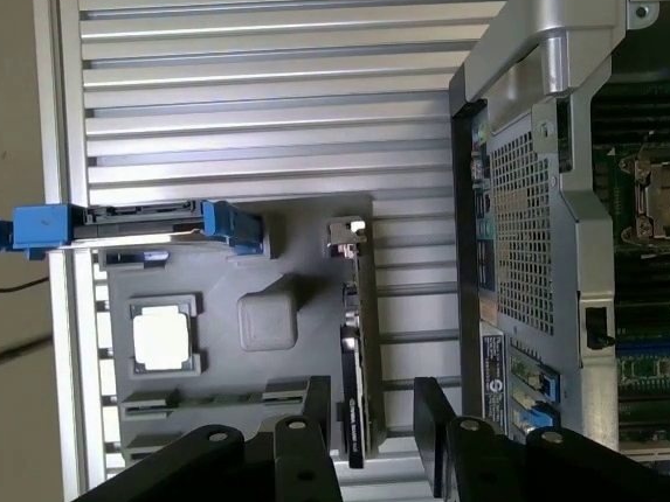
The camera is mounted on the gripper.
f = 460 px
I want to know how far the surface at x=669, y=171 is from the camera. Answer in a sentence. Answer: The camera is separated from the surface at x=669, y=171 by 35.2 centimetres.
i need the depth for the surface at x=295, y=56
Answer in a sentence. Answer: The surface at x=295, y=56 appears at a camera distance of 37.6 centimetres.
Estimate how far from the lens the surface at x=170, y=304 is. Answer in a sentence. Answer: The surface at x=170, y=304 is at a depth of 36.4 centimetres.
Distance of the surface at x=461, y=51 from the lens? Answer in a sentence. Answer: From the lens, the surface at x=461, y=51 is about 37.2 centimetres away.
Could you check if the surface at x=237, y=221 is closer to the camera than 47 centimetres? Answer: Yes.
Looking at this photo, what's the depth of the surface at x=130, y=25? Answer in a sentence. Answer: The estimated depth of the surface at x=130, y=25 from the camera is 37.7 centimetres.
